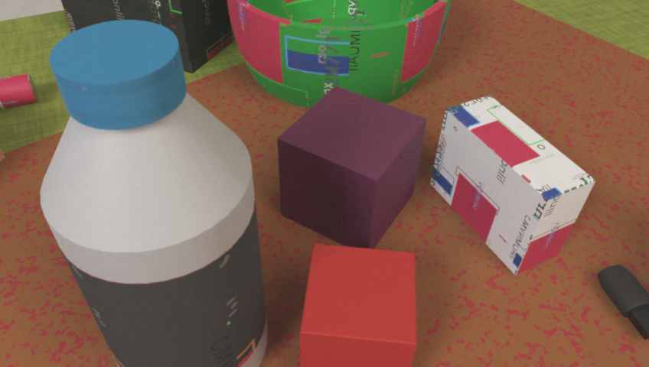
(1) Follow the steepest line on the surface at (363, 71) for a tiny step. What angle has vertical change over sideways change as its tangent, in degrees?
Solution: 83°
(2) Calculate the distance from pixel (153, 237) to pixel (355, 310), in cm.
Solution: 8 centimetres
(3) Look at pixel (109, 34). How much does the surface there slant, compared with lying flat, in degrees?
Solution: 0°
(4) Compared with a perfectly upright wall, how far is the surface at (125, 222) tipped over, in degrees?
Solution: 32°
